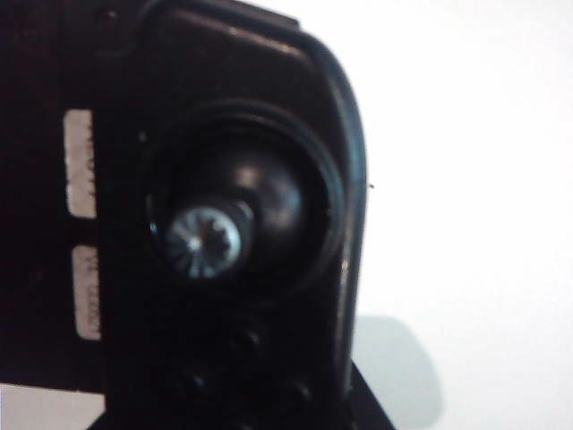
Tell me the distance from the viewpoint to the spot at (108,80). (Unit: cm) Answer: 6.8 centimeters
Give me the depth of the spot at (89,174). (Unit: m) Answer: 0.078 meters
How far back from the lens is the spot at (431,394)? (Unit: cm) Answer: 12.1 centimeters
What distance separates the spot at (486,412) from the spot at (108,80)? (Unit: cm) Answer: 13.1 centimeters
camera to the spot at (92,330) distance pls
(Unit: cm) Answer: 8.6 centimeters
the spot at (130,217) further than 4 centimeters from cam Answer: Yes
